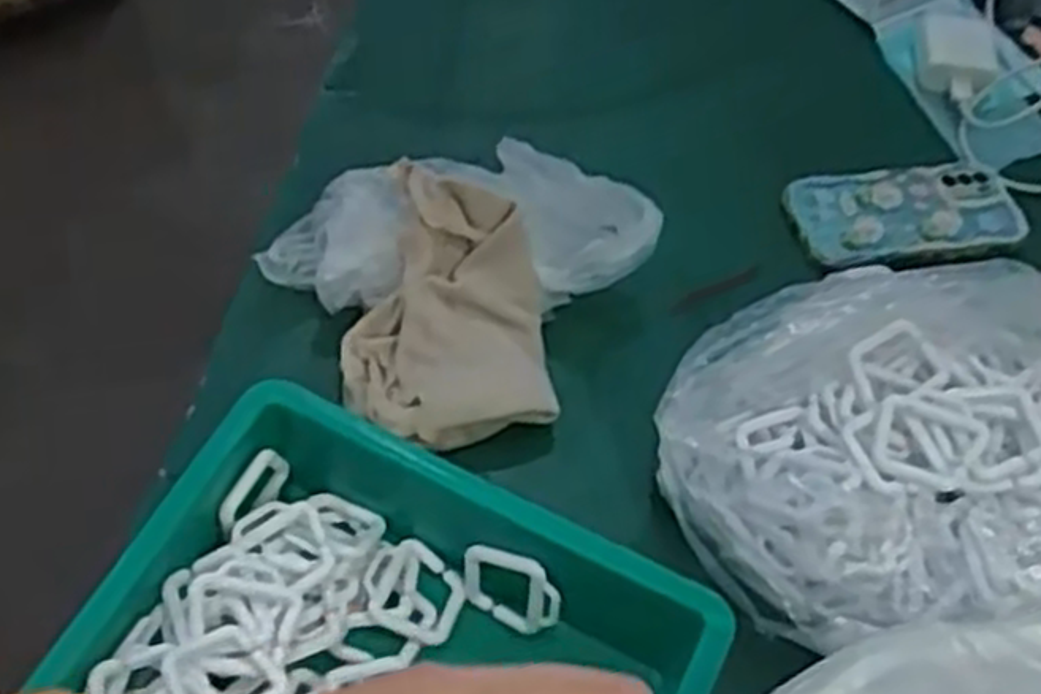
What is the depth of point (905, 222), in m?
0.800
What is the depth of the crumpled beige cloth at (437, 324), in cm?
68.6
